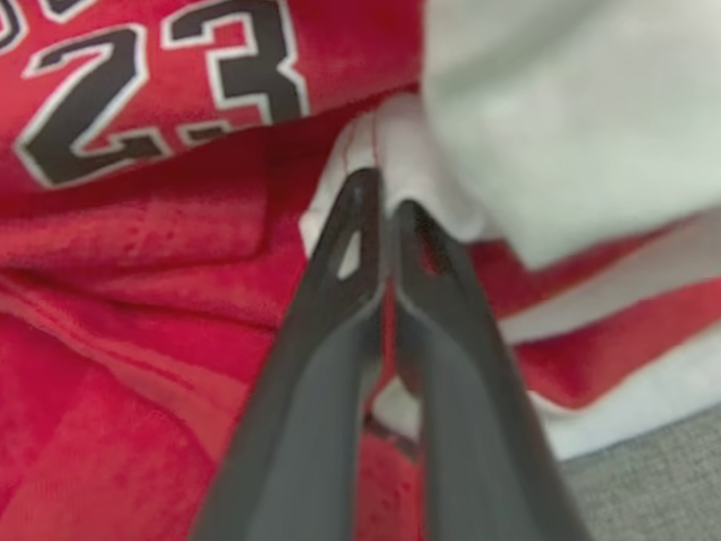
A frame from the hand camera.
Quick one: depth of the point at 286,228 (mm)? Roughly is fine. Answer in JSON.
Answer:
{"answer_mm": 117}
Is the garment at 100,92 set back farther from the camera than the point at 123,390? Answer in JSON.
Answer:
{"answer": false}
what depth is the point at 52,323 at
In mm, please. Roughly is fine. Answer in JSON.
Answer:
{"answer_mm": 104}
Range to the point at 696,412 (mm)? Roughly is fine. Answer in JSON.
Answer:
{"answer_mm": 125}
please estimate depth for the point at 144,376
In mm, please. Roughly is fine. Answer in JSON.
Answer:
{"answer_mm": 103}
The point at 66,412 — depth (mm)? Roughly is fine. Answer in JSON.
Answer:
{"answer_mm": 105}
